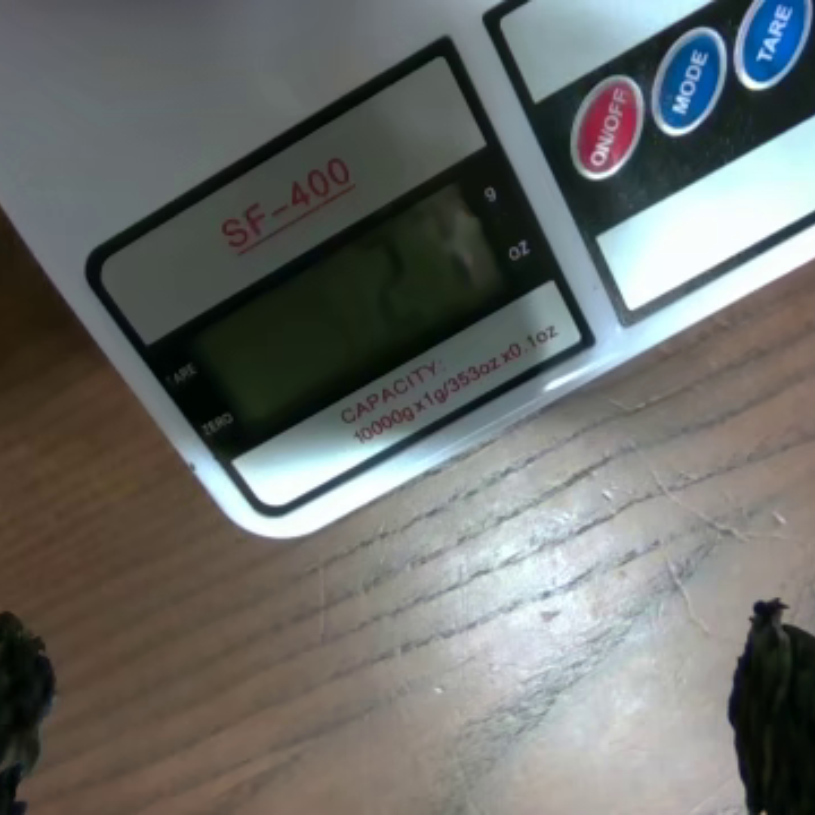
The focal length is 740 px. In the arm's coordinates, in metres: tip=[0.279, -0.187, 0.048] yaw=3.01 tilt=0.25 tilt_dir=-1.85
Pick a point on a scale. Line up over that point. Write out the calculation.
Scale: at (379, 211)
Where the gripper would land: (382, 514)
Gap right in the image ≈ -0.002 m
Gap up in the image ≈ 0.058 m
Image right, in the arm's axes = (cos(yaw), sin(yaw)) = (cos(3.01), sin(3.01)) = (-0.991, 0.131)
Image up, in the arm's axes = (-sin(yaw), cos(yaw)) = (-0.131, -0.991)
Move = gap right · image right + gap up · image up = -0.002 · (-0.991, 0.131) + 0.058 · (-0.131, -0.991) = (-0.006, -0.058) m
Goal = tip + move = (0.279, -0.187) + (-0.006, -0.058) = (0.273, -0.245) m
Distance to move = √((-0.006)² + (-0.058)²) = 0.058 m
Lined up to begin with (within 0.02 m)? 0.058 ≥ 0.02, so no
